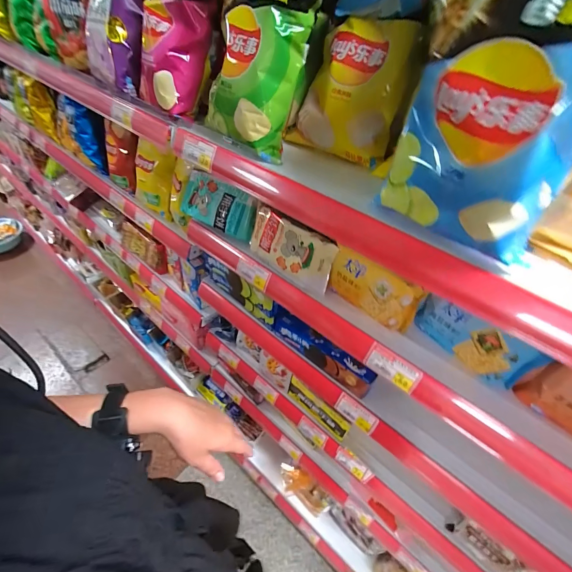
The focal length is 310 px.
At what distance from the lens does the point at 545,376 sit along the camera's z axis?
0.364 metres

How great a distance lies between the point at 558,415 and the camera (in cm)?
36.2

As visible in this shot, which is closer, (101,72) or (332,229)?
(332,229)

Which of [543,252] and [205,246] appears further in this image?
[205,246]

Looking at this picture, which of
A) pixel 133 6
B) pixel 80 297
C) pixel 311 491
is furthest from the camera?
pixel 80 297

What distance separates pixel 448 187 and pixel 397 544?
853 millimetres

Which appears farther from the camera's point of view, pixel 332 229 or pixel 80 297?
pixel 80 297

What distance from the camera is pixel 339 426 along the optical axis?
2.152ft

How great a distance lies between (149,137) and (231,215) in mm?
192

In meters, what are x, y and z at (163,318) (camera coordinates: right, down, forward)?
(-0.441, 0.118, 1.112)

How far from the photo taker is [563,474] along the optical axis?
1.159ft

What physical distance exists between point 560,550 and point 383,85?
680 millimetres

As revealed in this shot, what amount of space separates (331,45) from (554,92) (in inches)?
12.17

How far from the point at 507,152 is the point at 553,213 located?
14.7 centimetres

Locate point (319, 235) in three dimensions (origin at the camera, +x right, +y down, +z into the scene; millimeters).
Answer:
(51, -76, 462)

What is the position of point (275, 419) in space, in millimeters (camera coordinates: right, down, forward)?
(-30, 390, 908)

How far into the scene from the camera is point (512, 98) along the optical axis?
201 mm

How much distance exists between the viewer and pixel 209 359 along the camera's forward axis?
1.013 m

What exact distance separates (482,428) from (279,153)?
18.03 inches

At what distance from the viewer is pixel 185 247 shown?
69.2 cm

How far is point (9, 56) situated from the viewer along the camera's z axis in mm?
796

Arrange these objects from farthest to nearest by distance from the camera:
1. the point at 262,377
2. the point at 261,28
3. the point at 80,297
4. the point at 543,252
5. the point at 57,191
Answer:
the point at 80,297, the point at 57,191, the point at 262,377, the point at 261,28, the point at 543,252

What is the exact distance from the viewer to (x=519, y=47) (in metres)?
0.197
